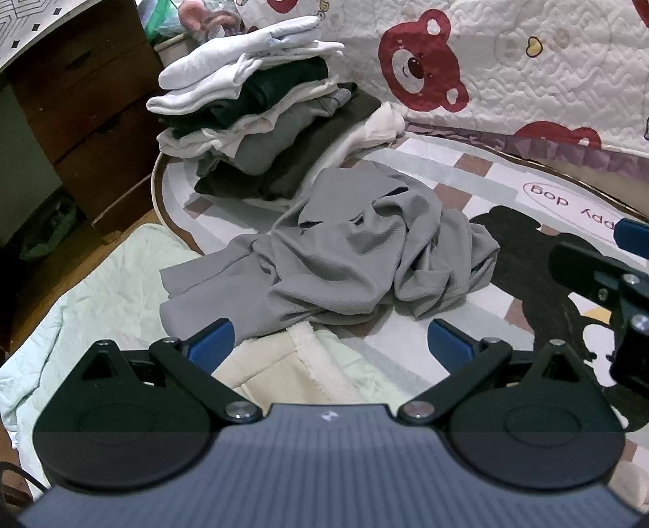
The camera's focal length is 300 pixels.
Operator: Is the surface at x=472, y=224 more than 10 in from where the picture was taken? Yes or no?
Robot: Yes.
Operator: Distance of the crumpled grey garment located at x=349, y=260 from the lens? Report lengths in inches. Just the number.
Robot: 14.5
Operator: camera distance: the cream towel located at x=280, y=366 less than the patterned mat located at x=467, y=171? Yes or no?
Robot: Yes.
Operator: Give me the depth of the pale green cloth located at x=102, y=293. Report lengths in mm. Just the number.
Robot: 492
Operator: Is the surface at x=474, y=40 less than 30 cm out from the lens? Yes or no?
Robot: No.
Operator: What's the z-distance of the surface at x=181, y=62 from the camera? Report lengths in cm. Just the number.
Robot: 39.7
